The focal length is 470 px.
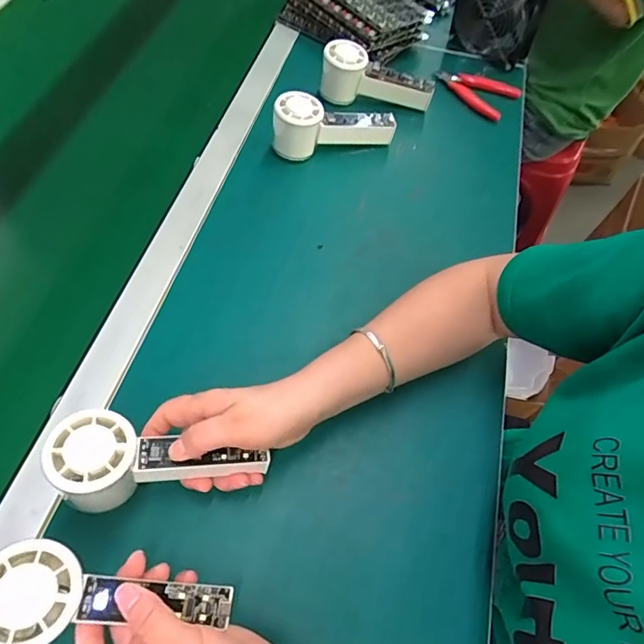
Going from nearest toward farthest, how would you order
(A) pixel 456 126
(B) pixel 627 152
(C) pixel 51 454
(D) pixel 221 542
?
1. (C) pixel 51 454
2. (D) pixel 221 542
3. (A) pixel 456 126
4. (B) pixel 627 152

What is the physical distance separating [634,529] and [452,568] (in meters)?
0.17

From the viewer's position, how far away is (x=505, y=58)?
0.69 metres

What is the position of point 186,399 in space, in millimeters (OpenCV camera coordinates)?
(-102, 58, 358)

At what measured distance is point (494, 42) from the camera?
69.1cm

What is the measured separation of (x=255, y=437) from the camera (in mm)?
340

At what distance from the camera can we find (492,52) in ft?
2.30

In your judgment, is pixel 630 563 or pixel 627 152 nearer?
pixel 630 563

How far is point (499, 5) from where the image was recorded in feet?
2.11

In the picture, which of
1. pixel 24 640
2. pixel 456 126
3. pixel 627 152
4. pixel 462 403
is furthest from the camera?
pixel 627 152

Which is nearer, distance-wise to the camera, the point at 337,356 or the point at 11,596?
the point at 11,596

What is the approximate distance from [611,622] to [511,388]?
2.538 feet

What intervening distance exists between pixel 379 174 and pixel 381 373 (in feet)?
1.05

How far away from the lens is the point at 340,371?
0.38m

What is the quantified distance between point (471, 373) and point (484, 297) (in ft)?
0.26

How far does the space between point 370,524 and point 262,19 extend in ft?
3.19

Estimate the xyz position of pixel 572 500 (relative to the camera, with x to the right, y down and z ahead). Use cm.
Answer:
(13.8, 9.8, 26.1)

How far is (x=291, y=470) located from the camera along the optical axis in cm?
39.9

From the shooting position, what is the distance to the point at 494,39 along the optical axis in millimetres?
688

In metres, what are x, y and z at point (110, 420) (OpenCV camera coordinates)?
(-0.149, 0.070, 0.333)

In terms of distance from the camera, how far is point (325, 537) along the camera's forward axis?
382 millimetres

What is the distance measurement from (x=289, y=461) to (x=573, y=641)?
23.0 centimetres

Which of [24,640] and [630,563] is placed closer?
[630,563]
